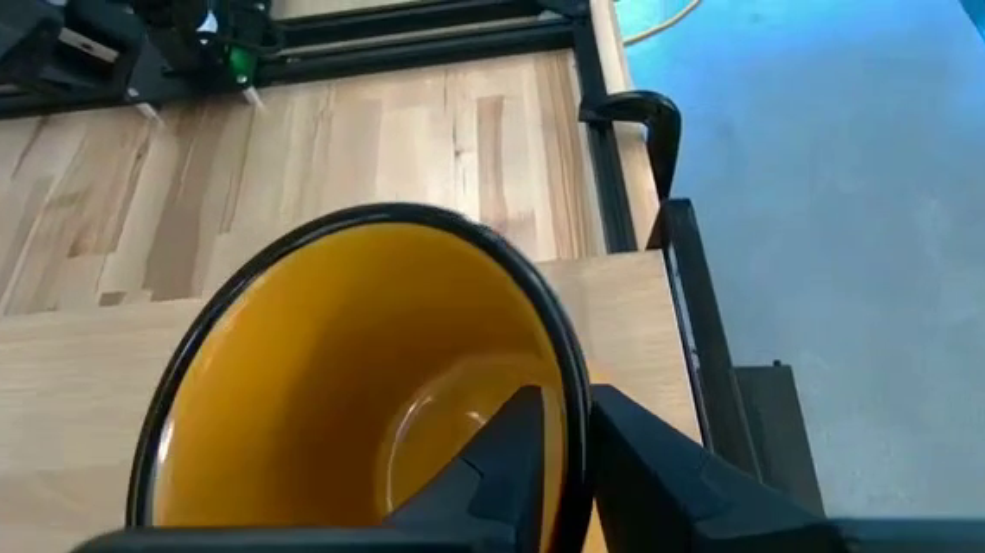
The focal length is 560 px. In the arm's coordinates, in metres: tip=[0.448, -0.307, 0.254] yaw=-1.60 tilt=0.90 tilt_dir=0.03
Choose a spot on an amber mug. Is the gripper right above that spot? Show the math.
Amber mug: at (370, 337)
Spot straight below the gripper: (570, 407)
Gap right in the picture ~ -0.053 m
Gap up in the picture ~ 0.031 m
Picture right, in the arm's axes = (cos(yaw), sin(yaw)) = (cos(-1.60), sin(-1.60)) = (-0.029, -1.000)
Picture up, in the arm's axes = (-sin(yaw), cos(yaw)) = (1.000, -0.029)
Move = gap right * picture right + gap up * picture up = -0.053 * (-0.029, -1.000) + 0.031 * (1.000, -0.029) = (0.033, 0.052) m
New position = tip + move = (0.448, -0.307) + (0.033, 0.052) = (0.481, -0.255) m
Length of the move = sqrt(0.033**2 + 0.052**2) = 0.062 m
Lined up (within 0.02 m)? 0.062 >= 0.02, so no
